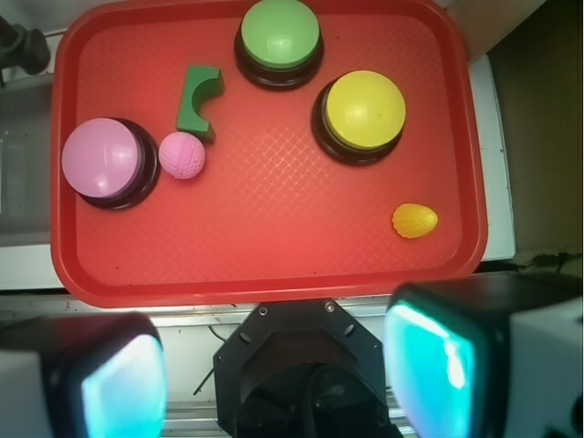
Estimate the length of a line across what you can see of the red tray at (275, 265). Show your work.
True size ≈ 40.8 cm
Opposite edges: (52, 153), (478, 153)
Apparent size = 478 - 52 = 426 px
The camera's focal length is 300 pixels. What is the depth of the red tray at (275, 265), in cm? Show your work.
Depth = focal length · true size / apparent size = 300 · 40.8 / 426 = 28.7 cm
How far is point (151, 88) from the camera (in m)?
0.29
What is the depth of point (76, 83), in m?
0.29
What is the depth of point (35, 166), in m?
0.29
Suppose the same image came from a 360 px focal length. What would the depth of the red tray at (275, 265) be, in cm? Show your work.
Depth = focal length · true size / apparent size = 360 · 40.8 / 426 = 34.5 cm
